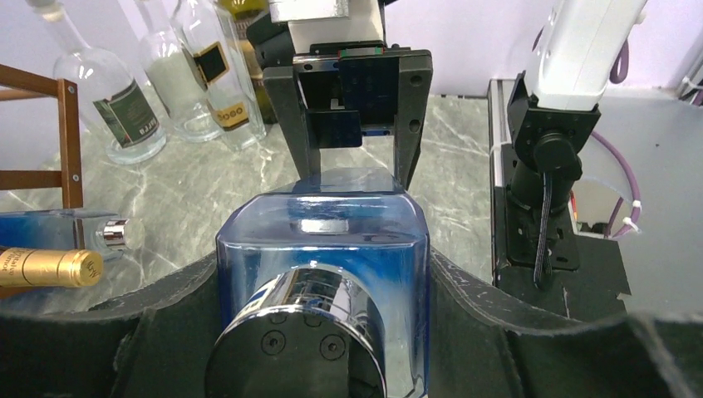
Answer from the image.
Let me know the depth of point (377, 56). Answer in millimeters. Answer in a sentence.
The distance from the camera to point (377, 56) is 229 millimeters.
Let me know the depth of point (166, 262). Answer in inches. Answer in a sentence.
The camera sees point (166, 262) at a depth of 16.8 inches.
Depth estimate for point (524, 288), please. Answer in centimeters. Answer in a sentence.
The range from the camera to point (524, 288) is 36.0 centimeters.
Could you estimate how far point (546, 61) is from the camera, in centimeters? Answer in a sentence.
The camera sees point (546, 61) at a depth of 30.5 centimeters.
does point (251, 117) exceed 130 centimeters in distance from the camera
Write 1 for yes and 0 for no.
0
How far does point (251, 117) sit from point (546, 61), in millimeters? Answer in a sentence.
Taking depth into account, point (546, 61) and point (251, 117) are 399 millimeters apart.
